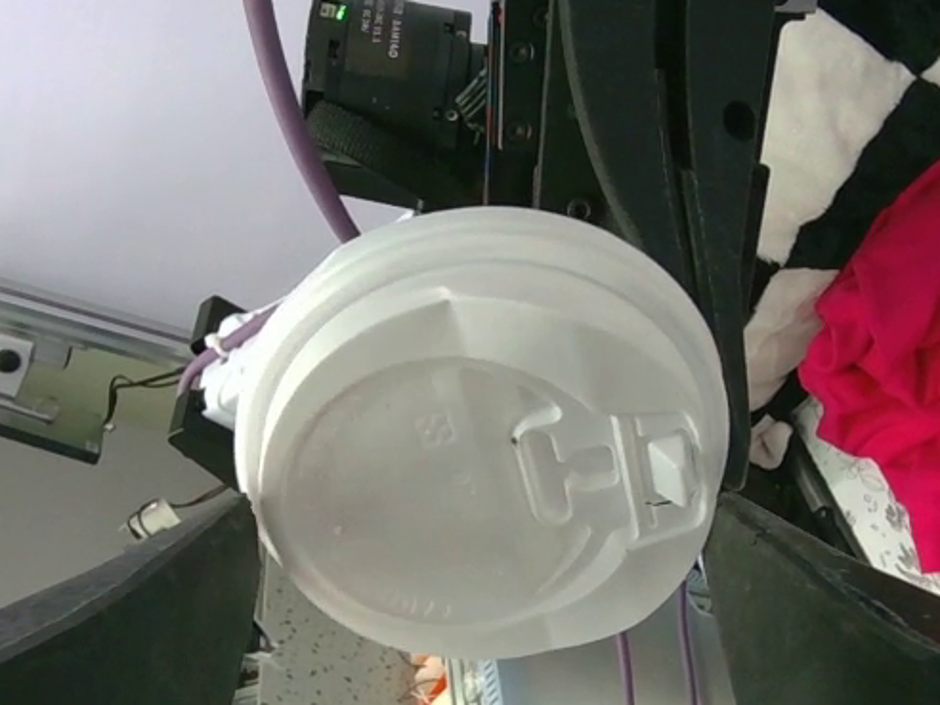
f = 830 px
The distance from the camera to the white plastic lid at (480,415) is 12.9 cm.
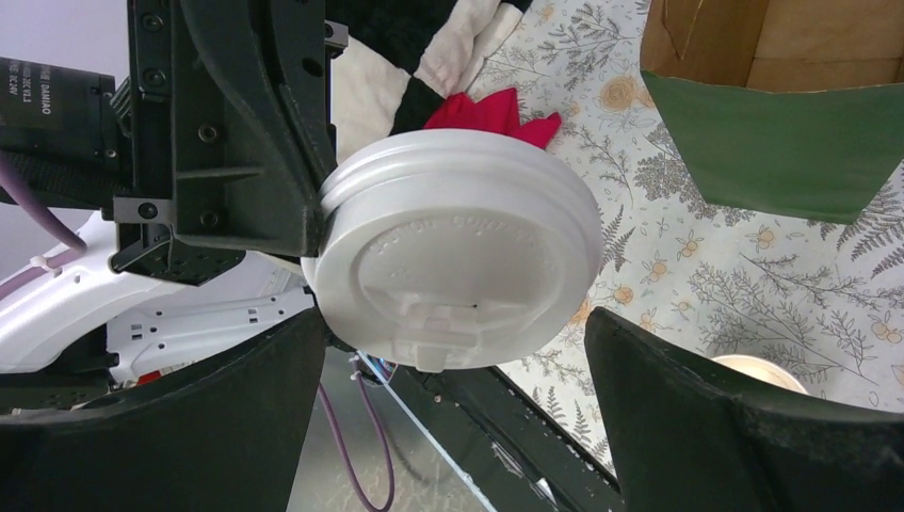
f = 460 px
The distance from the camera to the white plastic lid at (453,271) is 12.2 cm.
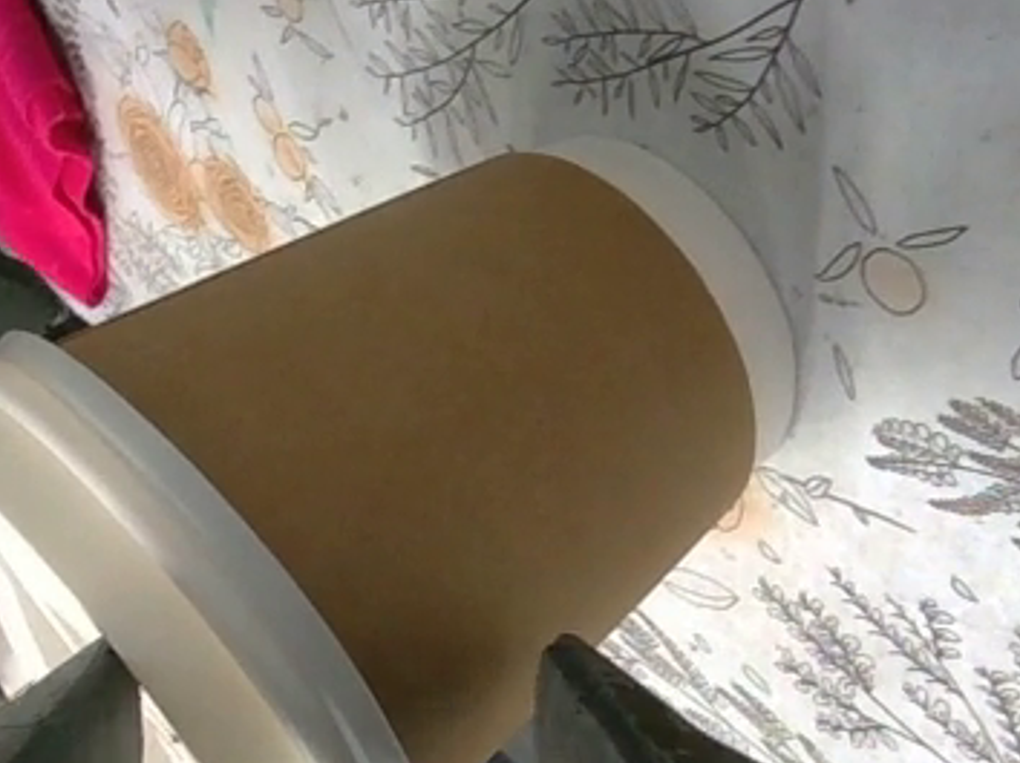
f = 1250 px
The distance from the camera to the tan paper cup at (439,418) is 14.7 cm.
